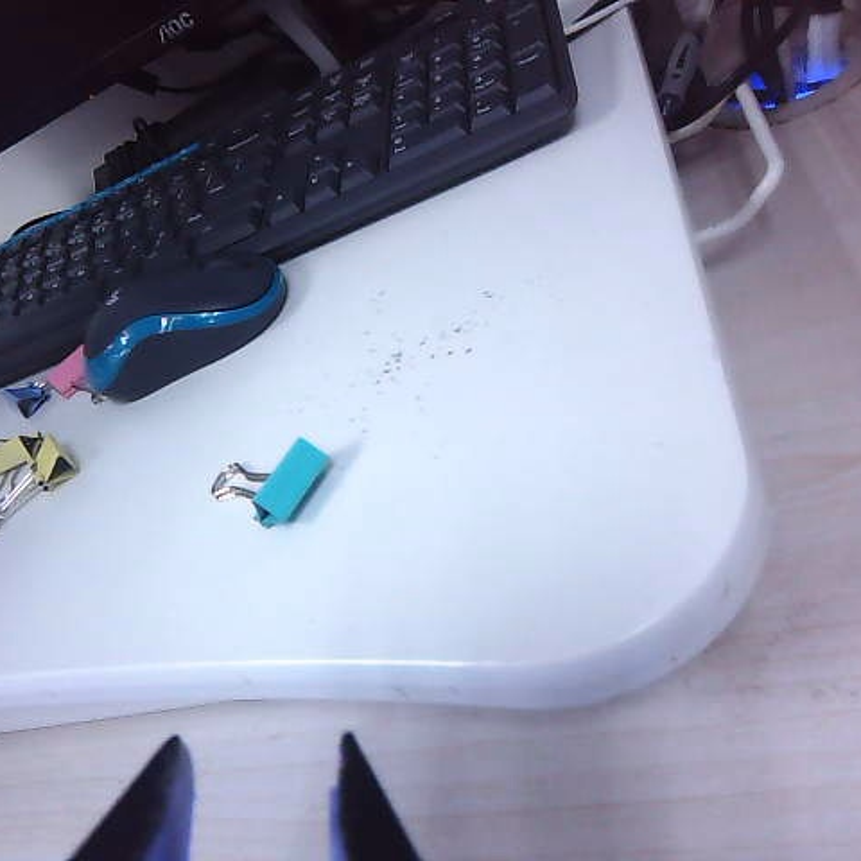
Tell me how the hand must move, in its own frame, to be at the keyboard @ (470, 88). Right by 2.3 inches; up by 0.8 inches; forward by 12.7 inches
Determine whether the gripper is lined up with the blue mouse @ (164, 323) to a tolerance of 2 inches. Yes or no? No
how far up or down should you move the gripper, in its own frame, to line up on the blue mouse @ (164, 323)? Down by 2.3 inches
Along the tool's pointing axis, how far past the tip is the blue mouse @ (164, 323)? Approximately 9.8 inches
